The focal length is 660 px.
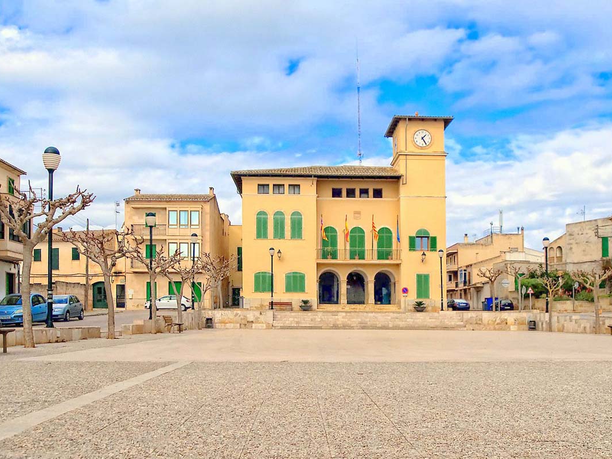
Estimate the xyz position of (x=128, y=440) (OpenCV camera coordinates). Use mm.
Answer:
(-1418, 1686, 5222)

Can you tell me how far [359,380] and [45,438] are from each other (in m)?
5.24

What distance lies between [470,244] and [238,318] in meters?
49.5

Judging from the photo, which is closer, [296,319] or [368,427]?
[368,427]

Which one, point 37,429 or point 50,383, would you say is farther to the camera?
point 50,383

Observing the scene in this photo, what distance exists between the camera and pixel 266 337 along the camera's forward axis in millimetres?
23650

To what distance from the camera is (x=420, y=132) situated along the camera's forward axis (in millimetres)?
47970

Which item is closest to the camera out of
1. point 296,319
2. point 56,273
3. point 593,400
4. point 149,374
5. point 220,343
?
point 593,400

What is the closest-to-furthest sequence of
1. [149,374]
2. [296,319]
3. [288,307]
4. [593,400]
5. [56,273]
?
[593,400] < [149,374] < [296,319] < [288,307] < [56,273]

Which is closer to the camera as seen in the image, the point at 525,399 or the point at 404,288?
the point at 525,399

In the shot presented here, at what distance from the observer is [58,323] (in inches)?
1203

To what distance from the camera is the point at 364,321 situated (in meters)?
35.0

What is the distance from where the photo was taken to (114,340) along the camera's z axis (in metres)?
18.5

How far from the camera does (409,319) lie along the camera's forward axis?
35.4 meters

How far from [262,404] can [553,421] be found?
2.95m

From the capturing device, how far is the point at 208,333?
25.5m

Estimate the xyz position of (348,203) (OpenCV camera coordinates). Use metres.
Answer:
(3.15, -1.89, 48.91)

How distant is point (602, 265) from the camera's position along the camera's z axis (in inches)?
2111

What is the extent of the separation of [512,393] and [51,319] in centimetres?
1411

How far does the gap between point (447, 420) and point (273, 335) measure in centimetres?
1865

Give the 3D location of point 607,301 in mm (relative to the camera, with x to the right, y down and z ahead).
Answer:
(22302, 5323, 49032)

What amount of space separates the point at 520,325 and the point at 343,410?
26.5m

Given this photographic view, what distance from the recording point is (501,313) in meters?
33.5
